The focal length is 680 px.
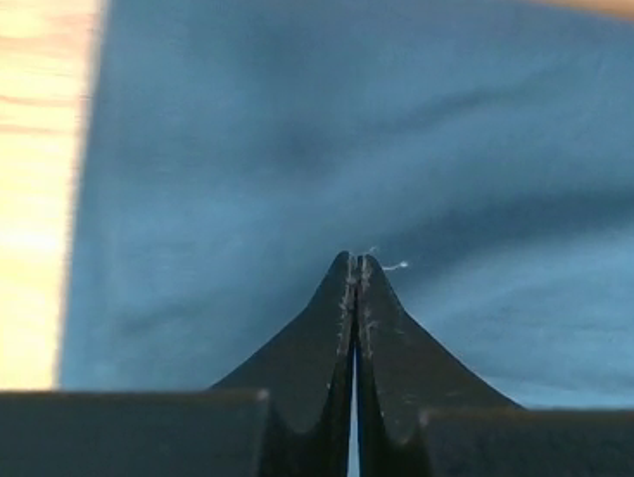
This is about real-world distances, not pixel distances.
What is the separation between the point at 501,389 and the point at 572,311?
35 mm

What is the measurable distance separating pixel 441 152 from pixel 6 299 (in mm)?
126

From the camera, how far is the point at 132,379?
20.7 centimetres

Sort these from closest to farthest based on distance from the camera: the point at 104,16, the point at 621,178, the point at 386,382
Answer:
the point at 386,382 < the point at 104,16 < the point at 621,178

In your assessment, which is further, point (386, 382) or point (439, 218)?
point (439, 218)

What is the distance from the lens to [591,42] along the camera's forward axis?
0.542ft

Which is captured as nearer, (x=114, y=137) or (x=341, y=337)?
(x=341, y=337)

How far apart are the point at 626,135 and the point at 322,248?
9.0 centimetres

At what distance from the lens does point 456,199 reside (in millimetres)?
187

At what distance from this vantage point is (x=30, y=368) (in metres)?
0.203

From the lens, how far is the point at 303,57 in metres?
0.164

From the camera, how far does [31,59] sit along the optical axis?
0.533ft

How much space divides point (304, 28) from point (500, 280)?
9.4cm

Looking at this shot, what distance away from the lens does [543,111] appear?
174 millimetres

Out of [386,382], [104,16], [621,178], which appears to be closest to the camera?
[386,382]

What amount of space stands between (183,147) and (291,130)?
0.028 meters

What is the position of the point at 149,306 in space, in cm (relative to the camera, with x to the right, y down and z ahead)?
(-4.7, 1.9, 19.6)

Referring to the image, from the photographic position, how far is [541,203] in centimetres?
18.9

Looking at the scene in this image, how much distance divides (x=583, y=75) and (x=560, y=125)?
0.015m

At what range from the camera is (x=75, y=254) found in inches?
7.38

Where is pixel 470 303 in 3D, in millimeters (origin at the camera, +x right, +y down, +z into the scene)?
(46, 19, 203)

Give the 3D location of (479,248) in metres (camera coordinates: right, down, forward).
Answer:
(0.047, 0.003, 0.194)
